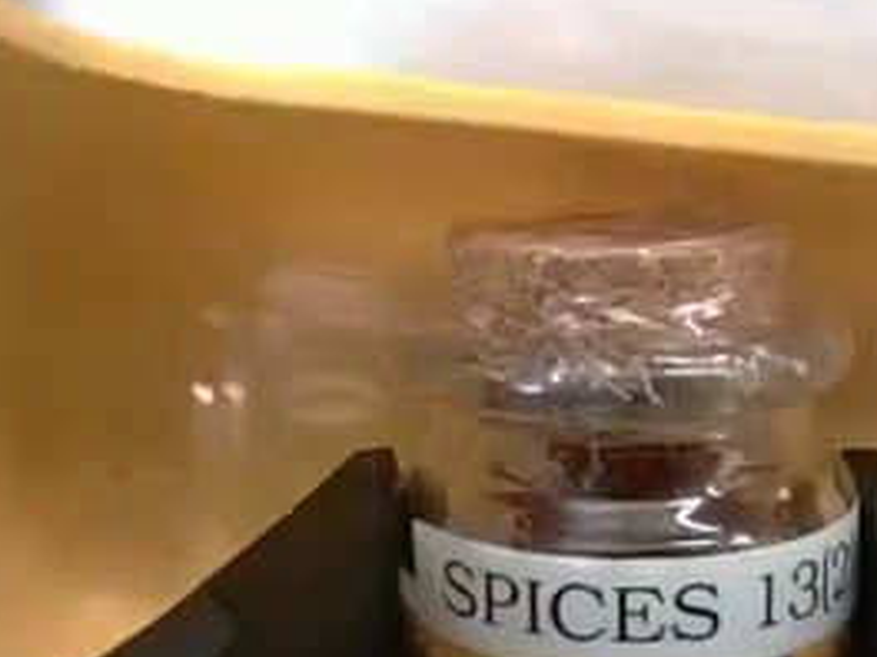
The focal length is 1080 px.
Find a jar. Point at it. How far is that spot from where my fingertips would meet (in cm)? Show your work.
Where the fingertips would meet: pixel (611, 512), depth ≈ 11.0 cm
Jar: pixel (632, 519), depth ≈ 7.9 cm
Ahead = object depth - fingertip depth = 7.9 - 11.0 = -3.1 cm
Right of the fingertips ≈ -0.1 cm
Down from the fingertips ≈ -0.5 cm
Distance = sqrt(ahead^2 + right^2 + down^2) = sqrt((-3.1)^2 + (-0.1)^2 + (-0.5)^2) = 3.1 cm
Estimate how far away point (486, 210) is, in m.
0.11
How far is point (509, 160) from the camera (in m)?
0.11
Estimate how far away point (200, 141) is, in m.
0.11
